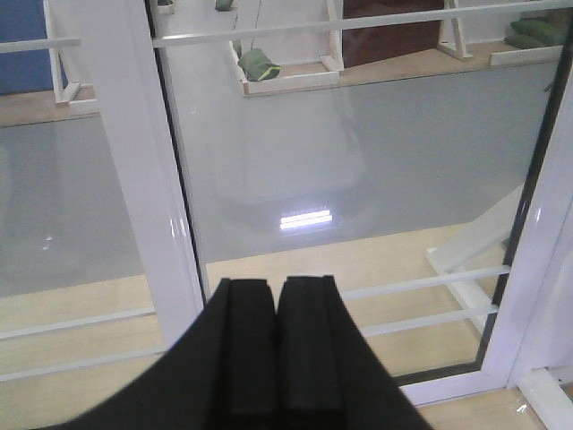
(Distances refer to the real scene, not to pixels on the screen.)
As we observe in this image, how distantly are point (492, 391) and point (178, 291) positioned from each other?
0.790 m

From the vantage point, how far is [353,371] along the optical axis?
8.1 centimetres

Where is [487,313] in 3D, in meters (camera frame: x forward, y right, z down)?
(0.941, 0.442, 0.242)

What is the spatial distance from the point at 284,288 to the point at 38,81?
0.543 metres

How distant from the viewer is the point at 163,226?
65.2cm

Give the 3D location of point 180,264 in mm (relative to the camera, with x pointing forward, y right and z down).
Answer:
(695, -153, 103)

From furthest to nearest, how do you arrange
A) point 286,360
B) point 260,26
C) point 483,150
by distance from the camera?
point 483,150
point 260,26
point 286,360

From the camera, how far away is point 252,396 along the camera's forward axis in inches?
3.10

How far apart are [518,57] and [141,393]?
0.702m

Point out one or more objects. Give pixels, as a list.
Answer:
- door glass (358, 160)

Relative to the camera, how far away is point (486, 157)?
2.364 feet

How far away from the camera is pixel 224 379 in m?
0.081

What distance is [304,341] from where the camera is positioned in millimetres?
89

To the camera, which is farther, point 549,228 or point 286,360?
point 549,228

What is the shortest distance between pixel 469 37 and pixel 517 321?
24.71 inches

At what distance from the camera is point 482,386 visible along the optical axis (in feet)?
3.373

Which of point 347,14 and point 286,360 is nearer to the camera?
point 286,360

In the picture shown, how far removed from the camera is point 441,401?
40.36 inches
